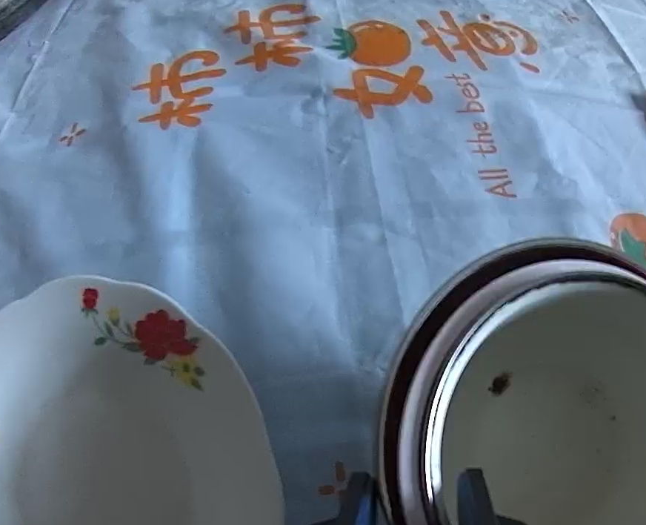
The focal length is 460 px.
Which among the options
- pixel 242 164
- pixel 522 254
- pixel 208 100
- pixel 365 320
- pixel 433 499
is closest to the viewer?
pixel 433 499

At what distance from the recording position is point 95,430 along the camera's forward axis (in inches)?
6.72

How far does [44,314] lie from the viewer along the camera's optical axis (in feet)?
0.555

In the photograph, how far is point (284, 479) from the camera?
174mm

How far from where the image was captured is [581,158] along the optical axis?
0.811 ft

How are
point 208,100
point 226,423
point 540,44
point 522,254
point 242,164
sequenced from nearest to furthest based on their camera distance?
point 522,254 → point 226,423 → point 242,164 → point 208,100 → point 540,44

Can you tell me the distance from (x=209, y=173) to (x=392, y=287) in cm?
11.9

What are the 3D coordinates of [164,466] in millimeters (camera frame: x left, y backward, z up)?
(68, -163, -77)

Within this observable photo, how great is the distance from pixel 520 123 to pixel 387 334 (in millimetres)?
164

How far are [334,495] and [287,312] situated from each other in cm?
8.4

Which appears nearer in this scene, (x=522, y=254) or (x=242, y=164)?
(x=522, y=254)

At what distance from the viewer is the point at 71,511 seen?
0.158m

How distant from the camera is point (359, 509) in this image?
0.298 ft

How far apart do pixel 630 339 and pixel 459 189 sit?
0.435 ft

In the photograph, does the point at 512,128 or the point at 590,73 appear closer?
the point at 512,128

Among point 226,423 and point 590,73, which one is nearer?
point 226,423

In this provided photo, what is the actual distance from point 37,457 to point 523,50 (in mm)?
390

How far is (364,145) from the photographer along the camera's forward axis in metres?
0.248

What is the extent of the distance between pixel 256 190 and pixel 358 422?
0.421 feet

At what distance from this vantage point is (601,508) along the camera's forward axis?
0.398 feet

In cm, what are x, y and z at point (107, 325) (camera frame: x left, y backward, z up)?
(8.9, -17.0, -2.1)

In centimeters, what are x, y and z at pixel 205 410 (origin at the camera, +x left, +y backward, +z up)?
(4.4, -15.6, -5.1)

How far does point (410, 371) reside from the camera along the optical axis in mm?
109
